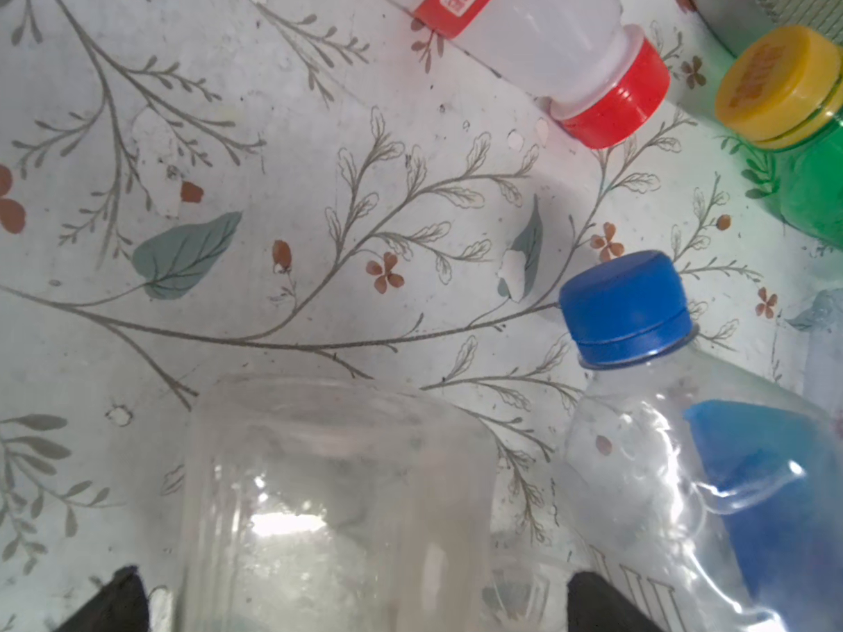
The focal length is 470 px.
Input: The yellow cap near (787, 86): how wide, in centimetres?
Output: 3.3 centimetres
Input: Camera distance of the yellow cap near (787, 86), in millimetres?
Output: 139 millimetres
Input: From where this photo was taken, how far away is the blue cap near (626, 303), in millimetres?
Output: 123 millimetres
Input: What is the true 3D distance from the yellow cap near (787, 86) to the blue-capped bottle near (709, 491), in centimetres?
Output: 11.6 centimetres
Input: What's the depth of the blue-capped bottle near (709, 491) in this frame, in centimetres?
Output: 11.4 centimetres
